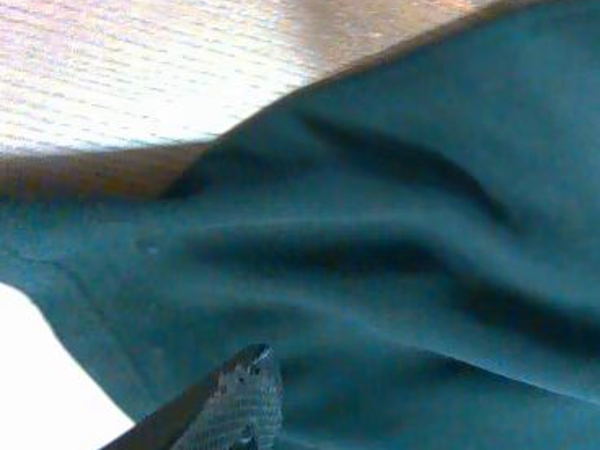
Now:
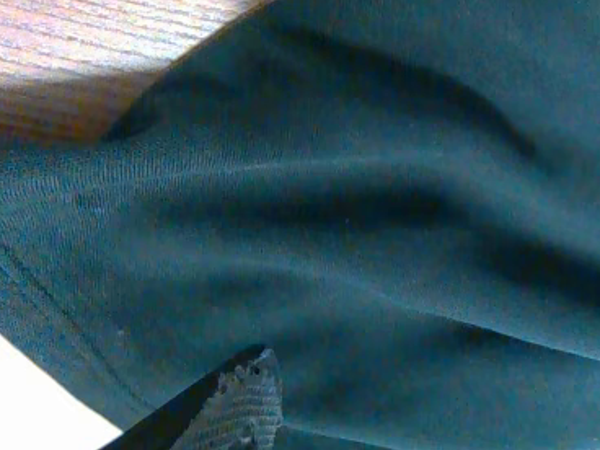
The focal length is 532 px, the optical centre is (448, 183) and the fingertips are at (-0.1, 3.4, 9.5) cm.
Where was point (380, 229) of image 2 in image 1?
[375, 273]
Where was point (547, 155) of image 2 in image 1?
[515, 219]
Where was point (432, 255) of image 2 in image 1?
[417, 296]
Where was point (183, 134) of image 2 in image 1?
[224, 193]
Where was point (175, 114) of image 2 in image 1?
[219, 177]
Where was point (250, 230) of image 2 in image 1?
[270, 271]
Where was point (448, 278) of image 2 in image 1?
[429, 316]
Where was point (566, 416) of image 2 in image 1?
[527, 441]
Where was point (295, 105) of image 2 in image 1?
[314, 172]
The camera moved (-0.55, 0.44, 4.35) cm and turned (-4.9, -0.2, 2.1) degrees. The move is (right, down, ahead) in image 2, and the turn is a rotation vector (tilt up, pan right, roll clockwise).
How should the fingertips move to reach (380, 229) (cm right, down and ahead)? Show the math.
Same point in image 1: (375, 273)
Lens distortion: small
Without the rotation = (375, 273) rotated by (4.9, 0.2, -2.1) degrees = (380, 229)
Shift in x = 380 - 380 = 0 px, too small to triangulate
Depth ≈ 17.8 cm
Right of the camera = (x - centre x) * depth / focal length = (380 - 448) * 17.8 / 532 = -2.3 cm
Down from the camera = (y - centre y) * depth / focal length = (229 - 183) * 17.8 / 532 = 1.5 cm
Offset = (right, down, depth) - fingertips = (-2.3, 1.5, 17.8) - (-0.1, 3.4, 9.5) = (-2.2, -1.9, 8.3) cm
Would closing now pinch that exact spot? no
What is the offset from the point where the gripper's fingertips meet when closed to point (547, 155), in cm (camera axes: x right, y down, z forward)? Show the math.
Same point in image 1: (515, 219)
Lens distortion: small
Without the rotation = (515, 219) rotated by (4.9, 0.2, -2.1) degrees = (517, 171)
Shift in x = 517 - 547 = -30 px
Pixels from centre = 517 - 448 = 69 px
Depth = (focal length * move right - pixels from centre * move ahead) / shift = (532 * (-0.55) - 69 * 4.35) / (-30) = (-292.6 - 300.15) / (-30) = -592.75 / (-30) = 19.8 cm
Right of the camera = (x - centre x) * depth / focal length = (547 - 448) * 19.8 / 532 = 3.7 cm
Down from the camera = (y - centre y) * depth / focal length = (155 - 183) * 19.8 / 532 = -1.0 cm
Offset = (right, down, depth) - fingertips = (3.7, -1.0, 19.8) - (-0.1, 3.4, 9.5) = (3.8, -4.4, 10.3) cm
Would closing now pinch that exact spot? no
